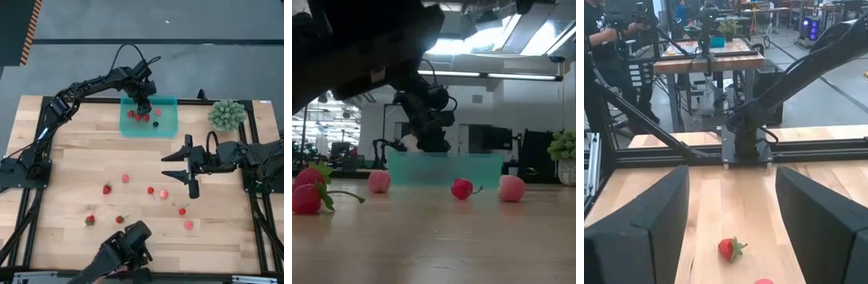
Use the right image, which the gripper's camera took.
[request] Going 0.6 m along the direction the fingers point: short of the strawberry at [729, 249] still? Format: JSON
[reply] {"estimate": false}
